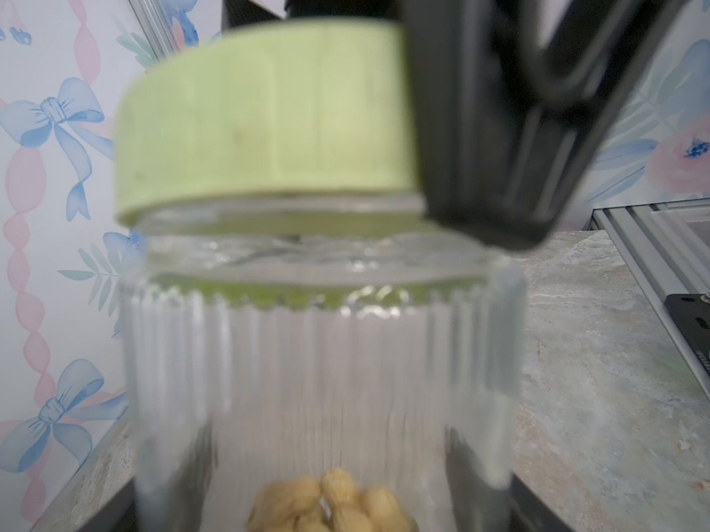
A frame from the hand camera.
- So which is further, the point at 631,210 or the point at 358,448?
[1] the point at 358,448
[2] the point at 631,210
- [2]
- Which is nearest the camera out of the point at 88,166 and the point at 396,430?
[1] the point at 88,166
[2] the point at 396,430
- [2]
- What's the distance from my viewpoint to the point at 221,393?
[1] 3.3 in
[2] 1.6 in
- [1]
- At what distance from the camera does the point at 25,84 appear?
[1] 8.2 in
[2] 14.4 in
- [2]
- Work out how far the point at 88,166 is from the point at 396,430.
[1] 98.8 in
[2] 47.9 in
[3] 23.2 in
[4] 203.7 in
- [3]
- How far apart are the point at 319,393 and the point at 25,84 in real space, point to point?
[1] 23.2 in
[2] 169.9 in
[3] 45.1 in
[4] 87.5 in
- [1]
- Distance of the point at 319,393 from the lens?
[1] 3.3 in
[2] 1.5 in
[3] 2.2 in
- [1]
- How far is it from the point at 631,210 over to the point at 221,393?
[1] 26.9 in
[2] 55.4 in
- [1]
